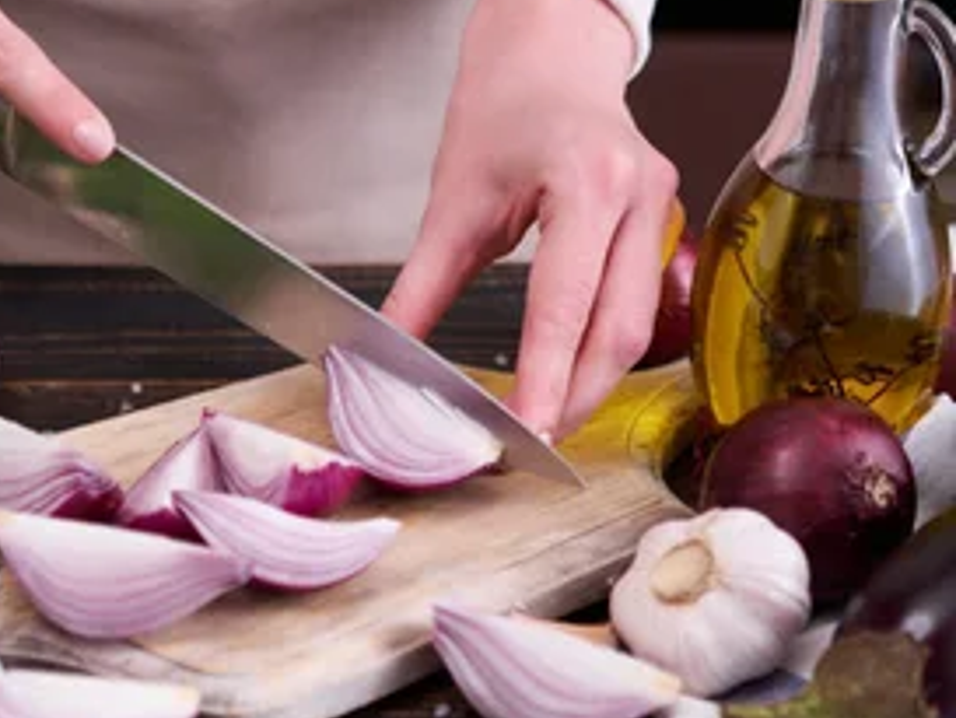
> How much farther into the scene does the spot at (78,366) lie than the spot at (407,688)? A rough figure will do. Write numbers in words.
Eighteen centimetres
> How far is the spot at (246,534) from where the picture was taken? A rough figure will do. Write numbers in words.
One hundred four centimetres
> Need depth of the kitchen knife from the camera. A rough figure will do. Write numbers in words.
One hundred twelve centimetres
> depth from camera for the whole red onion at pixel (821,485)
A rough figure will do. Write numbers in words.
One hundred four centimetres
